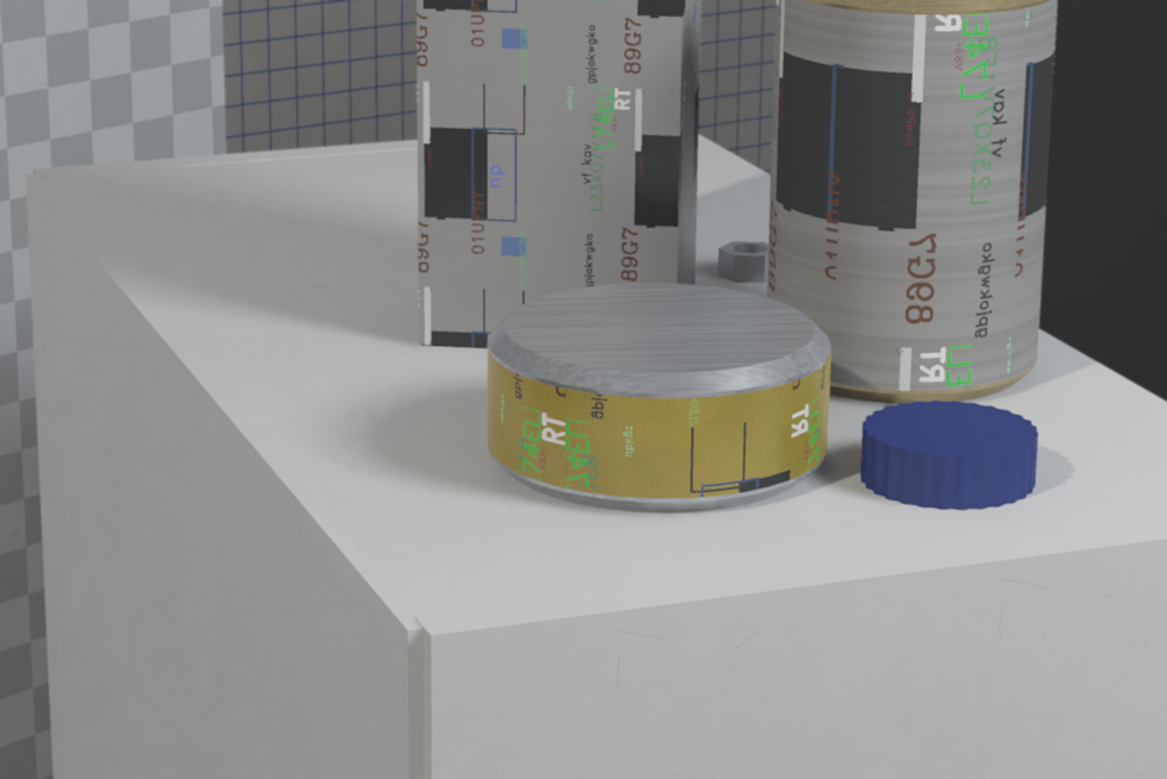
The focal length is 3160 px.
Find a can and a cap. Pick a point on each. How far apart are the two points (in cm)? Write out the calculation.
Can: at (657, 397), depth ≈ 74.3 cm
Cap: at (949, 455), depth ≈ 75.6 cm
Offset in the image plane ≈ 7.1 cm
Depth offset = 75.6 − 74.3 = 1.3 cm
Total distance = √(offset in the image plane² + depth offset²) = √(7.1² + 1.3²) = 7.2 cm
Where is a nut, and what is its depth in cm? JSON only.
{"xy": [744, 262], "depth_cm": 94.5}
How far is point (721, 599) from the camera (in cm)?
70.3
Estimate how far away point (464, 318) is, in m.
0.88
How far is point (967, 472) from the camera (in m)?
0.76
